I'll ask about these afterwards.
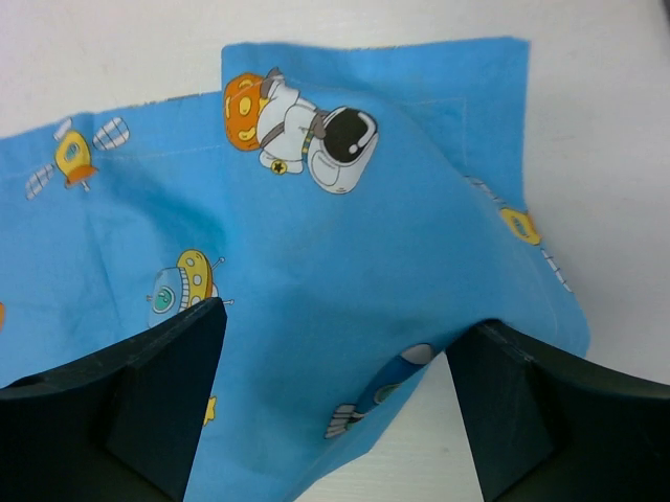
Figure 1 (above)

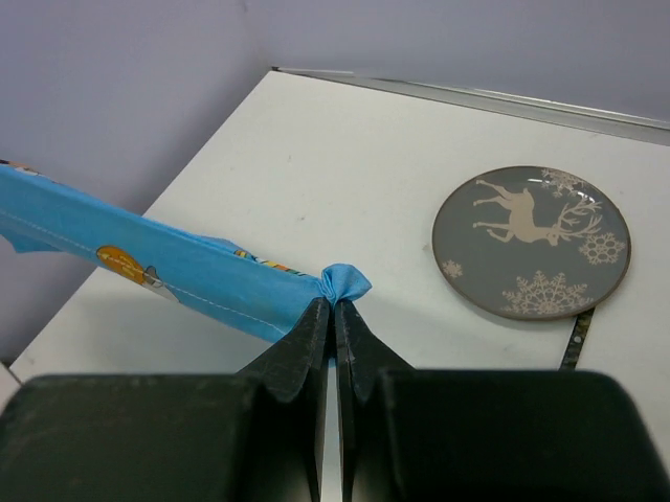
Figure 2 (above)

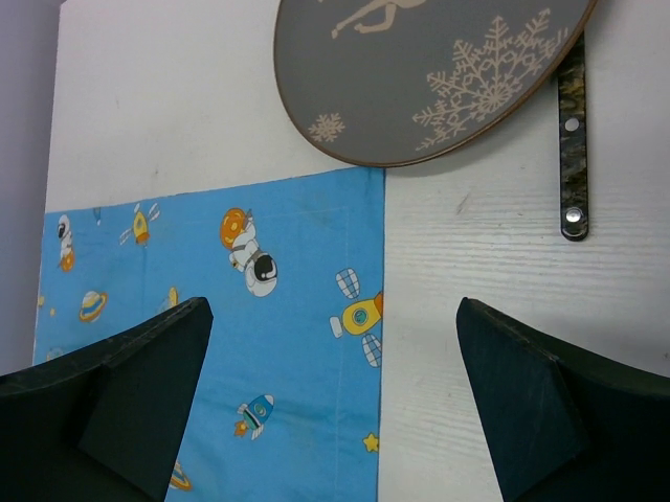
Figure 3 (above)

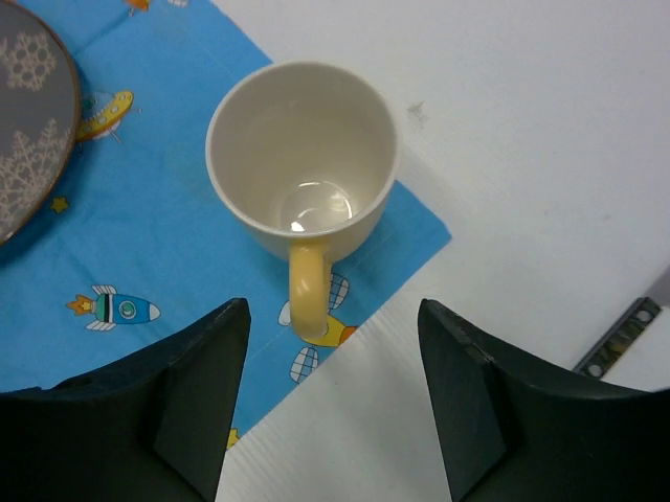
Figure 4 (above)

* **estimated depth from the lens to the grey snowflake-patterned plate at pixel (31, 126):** 11 inches
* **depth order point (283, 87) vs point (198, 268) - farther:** point (198, 268)
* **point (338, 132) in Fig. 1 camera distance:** 6 inches
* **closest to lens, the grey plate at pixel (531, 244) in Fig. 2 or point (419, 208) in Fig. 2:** the grey plate at pixel (531, 244) in Fig. 2
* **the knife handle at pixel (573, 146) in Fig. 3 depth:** 8 inches
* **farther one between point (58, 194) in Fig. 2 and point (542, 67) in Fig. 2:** point (542, 67) in Fig. 2
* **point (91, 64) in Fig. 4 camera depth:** 11 inches
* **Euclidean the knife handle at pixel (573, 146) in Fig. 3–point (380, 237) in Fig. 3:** 5 inches
